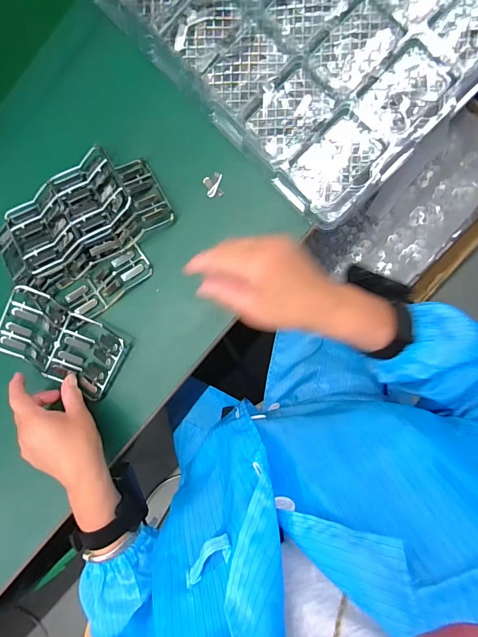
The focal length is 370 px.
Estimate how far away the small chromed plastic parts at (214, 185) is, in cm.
43.7
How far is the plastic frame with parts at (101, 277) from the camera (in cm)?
45.6
